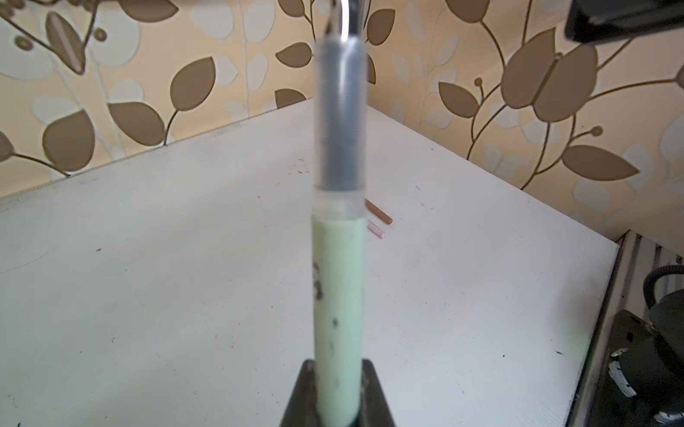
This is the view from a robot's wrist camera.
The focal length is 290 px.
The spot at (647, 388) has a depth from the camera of 30.6 centimetres.
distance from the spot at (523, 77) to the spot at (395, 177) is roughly 31.0 centimetres
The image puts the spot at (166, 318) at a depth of 33.4 centimetres.
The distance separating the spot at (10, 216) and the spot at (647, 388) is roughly 81.8 centimetres.
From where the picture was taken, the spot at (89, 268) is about 36.6 centimetres away.
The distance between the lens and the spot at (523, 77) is 57.0 centimetres.
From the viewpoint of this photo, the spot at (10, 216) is 40.6 centimetres away.
